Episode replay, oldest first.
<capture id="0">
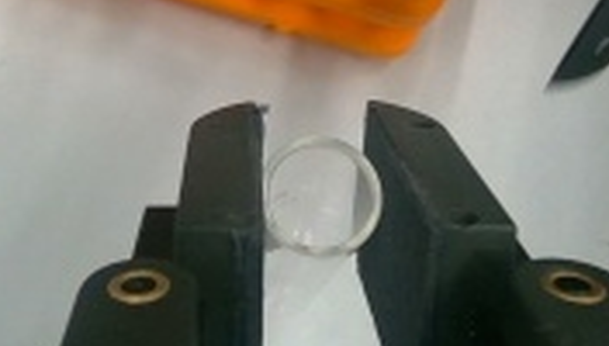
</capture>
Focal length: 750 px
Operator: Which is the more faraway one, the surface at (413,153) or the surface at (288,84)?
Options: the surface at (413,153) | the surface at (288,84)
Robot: the surface at (288,84)
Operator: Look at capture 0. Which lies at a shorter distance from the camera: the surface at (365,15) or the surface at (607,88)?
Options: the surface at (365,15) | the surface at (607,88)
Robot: the surface at (365,15)
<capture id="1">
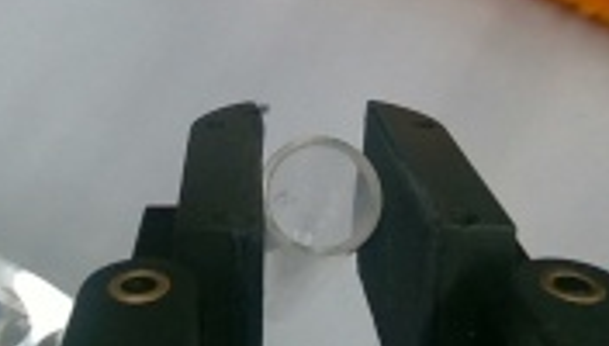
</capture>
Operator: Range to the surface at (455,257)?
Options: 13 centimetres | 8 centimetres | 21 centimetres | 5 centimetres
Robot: 8 centimetres
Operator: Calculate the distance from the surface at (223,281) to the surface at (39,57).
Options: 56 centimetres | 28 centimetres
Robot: 28 centimetres
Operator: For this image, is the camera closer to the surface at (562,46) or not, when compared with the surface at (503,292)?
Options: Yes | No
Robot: No
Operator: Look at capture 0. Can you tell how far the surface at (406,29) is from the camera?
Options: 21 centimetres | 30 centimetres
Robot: 30 centimetres
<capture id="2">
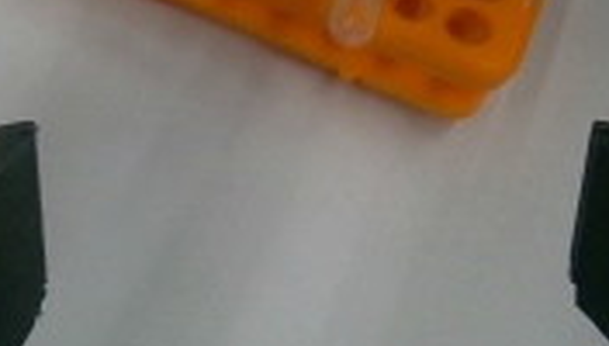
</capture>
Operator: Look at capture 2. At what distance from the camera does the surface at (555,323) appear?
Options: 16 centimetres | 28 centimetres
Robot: 28 centimetres
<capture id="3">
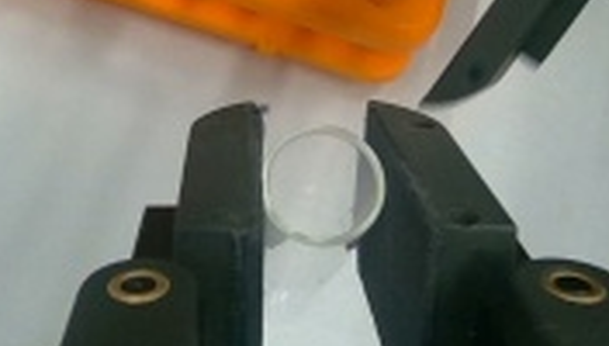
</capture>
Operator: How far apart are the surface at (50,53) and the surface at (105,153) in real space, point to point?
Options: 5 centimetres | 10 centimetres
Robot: 5 centimetres
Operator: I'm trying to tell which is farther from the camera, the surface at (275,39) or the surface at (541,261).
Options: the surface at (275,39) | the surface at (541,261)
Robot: the surface at (275,39)
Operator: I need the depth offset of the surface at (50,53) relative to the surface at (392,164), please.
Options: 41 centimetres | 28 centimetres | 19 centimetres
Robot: 19 centimetres
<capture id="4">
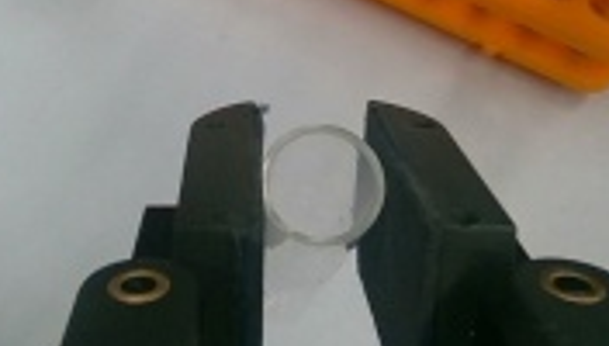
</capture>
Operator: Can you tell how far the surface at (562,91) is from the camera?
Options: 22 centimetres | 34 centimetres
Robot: 34 centimetres
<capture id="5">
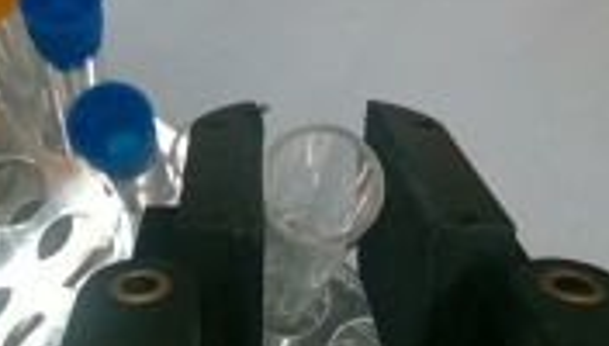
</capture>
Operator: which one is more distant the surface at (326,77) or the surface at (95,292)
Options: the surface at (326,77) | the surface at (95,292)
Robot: the surface at (326,77)
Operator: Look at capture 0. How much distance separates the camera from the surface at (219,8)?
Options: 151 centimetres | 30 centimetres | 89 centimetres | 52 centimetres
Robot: 30 centimetres
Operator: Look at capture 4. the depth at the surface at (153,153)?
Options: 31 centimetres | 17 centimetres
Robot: 31 centimetres
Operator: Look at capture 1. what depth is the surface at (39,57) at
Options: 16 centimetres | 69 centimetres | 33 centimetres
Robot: 33 centimetres
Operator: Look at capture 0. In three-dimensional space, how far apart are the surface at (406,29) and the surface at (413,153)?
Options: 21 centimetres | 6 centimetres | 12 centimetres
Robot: 21 centimetres
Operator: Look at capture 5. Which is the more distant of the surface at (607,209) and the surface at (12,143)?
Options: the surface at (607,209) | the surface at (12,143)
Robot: the surface at (607,209)
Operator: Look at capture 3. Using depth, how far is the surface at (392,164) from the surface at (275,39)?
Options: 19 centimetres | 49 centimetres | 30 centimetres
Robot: 19 centimetres
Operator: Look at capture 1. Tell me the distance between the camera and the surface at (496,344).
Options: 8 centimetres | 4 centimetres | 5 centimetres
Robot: 8 centimetres
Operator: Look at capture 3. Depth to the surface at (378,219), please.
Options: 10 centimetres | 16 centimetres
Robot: 10 centimetres
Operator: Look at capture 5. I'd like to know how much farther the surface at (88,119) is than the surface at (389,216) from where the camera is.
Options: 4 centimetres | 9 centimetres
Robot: 4 centimetres
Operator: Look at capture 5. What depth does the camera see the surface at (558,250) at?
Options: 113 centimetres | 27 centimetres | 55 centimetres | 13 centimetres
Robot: 27 centimetres
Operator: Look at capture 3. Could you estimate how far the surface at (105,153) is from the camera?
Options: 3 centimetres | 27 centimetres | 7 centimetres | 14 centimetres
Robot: 27 centimetres
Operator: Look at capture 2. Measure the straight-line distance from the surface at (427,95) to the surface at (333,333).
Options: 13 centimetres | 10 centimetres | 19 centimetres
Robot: 10 centimetres
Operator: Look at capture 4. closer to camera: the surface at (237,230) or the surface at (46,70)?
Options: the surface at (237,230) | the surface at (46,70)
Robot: the surface at (237,230)
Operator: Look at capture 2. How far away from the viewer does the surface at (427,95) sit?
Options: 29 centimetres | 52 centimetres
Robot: 29 centimetres
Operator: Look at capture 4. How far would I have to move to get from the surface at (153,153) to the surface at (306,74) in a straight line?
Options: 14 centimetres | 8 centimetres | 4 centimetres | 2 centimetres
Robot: 8 centimetres
